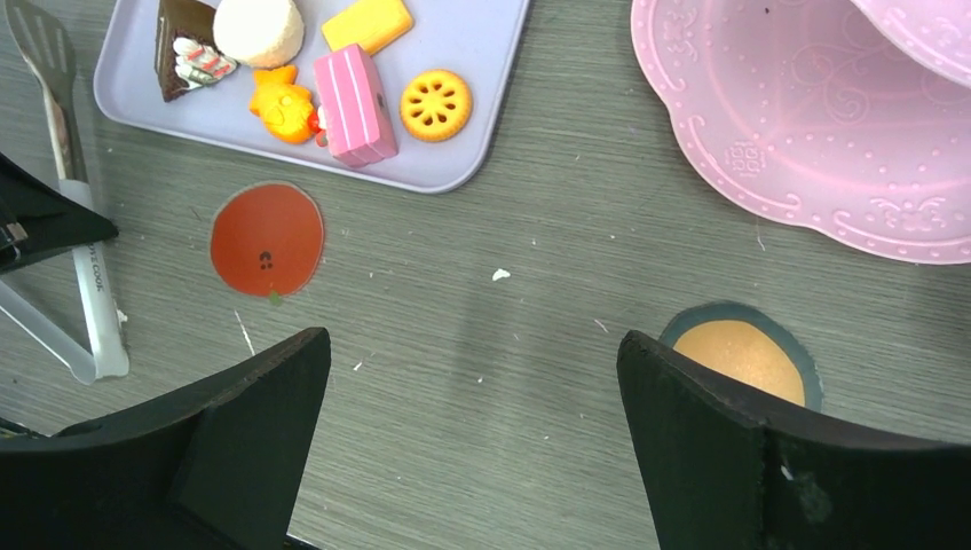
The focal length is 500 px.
Q1. If the image were flipped top to bottom before planning, on which side, left or right, would the orange coaster at pixel 268,226 appear?
A1. left

Q2. Would a person facing the camera need to reach to their right to get the orange fish-shaped cookie at pixel 281,105?
A2. yes

Q3. If a rail moved the gripper sideways until it reached the chocolate cake slice at pixel 194,65, would it carry the gripper left or right in the camera image?
A3. left

